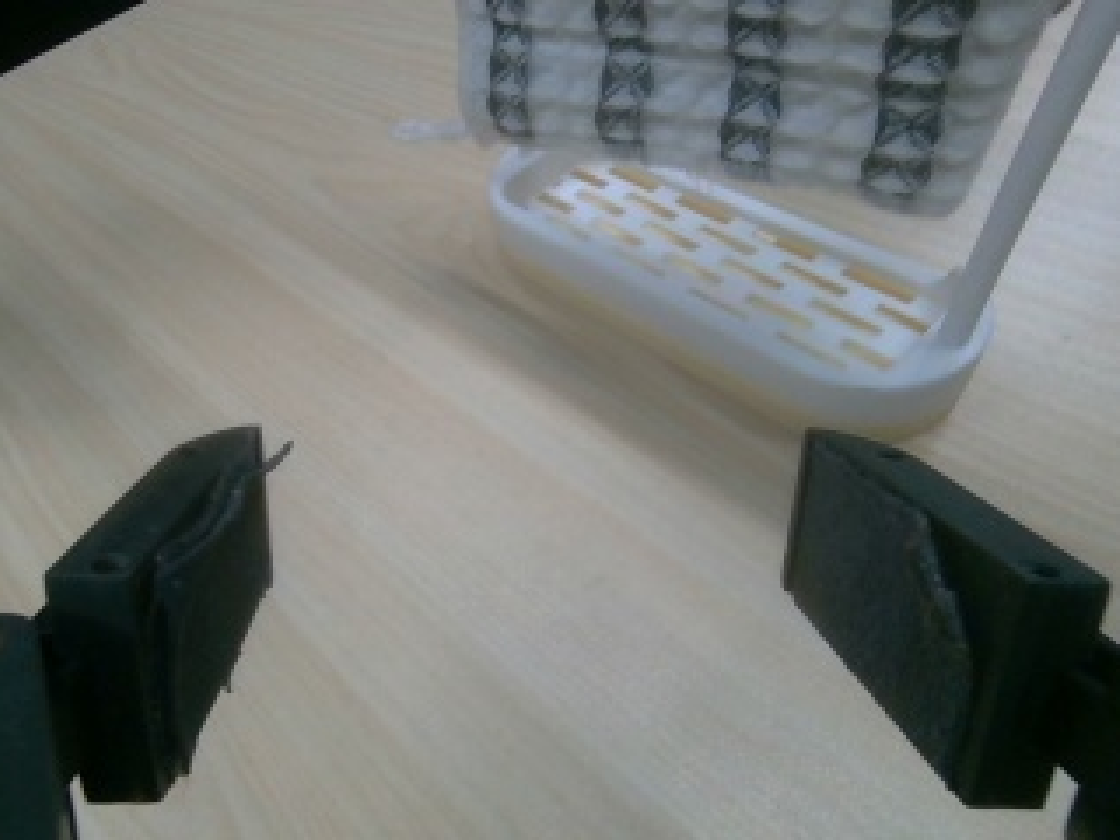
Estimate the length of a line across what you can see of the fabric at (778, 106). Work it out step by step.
Actual size ≈ 13.4 cm
Opposite edges: (463, 106), (1006, 106)
Size in pixels = 1006 - 463 = 543 px
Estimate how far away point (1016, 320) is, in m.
0.227
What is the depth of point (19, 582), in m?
0.235
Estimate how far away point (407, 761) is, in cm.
18.2
